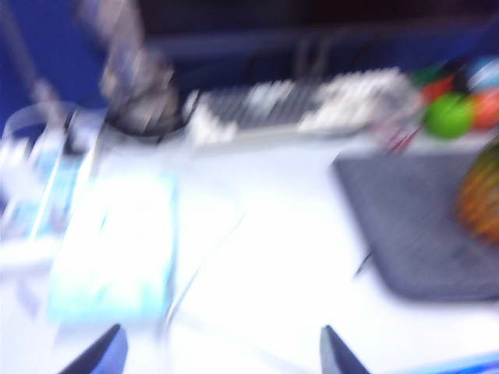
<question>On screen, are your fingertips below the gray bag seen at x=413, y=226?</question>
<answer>Yes.</answer>
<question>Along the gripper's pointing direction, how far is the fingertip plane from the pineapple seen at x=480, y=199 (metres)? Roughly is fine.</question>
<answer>The pineapple seen at x=480, y=199 is 0.31 metres ahead.</answer>
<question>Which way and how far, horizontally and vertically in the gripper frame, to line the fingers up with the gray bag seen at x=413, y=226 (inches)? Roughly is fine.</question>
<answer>Shift 8 inches right and 7 inches down.</answer>
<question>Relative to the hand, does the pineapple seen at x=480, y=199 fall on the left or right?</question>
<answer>Easy: right.</answer>
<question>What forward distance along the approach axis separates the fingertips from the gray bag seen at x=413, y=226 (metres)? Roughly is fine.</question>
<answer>0.31 metres in the pointing direction.</answer>
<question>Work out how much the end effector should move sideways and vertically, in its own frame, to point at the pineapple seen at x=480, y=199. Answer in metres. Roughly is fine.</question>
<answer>You'd move 0.28 metres right and 0.14 metres down.</answer>
